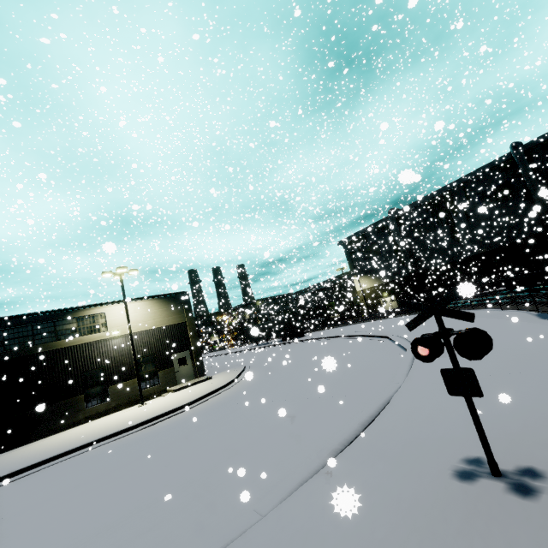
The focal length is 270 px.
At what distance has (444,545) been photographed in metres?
3.09

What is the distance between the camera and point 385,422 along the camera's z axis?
651cm

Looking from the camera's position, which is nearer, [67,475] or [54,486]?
[54,486]

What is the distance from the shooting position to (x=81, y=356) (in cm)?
1966

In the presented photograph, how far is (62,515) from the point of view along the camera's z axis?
6.67 metres

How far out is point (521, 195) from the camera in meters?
34.2

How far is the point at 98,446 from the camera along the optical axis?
12.0 metres

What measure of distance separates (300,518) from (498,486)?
110 inches

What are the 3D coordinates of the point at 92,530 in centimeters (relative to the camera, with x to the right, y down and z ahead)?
(-378, 533, 570)

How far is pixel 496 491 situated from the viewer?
12.0ft

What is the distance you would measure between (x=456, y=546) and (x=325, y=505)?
1.80 metres

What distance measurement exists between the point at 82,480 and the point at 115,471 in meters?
1.01

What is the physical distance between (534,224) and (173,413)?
43.9 metres

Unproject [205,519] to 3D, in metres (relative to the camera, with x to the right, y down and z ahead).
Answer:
(-1.28, 4.57, 5.11)

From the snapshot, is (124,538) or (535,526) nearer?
(535,526)

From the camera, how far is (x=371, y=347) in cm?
1866

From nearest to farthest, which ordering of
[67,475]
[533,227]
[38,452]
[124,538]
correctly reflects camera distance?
[124,538] → [67,475] → [38,452] → [533,227]

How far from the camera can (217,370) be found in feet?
90.9

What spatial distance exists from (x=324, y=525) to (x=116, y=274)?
2217 centimetres

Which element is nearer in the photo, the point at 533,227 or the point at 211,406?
the point at 211,406

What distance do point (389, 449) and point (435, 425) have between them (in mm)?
1251

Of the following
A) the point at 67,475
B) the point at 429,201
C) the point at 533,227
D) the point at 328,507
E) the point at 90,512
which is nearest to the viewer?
the point at 328,507

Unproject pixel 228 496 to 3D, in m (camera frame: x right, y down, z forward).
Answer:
(-0.95, 4.59, 5.66)
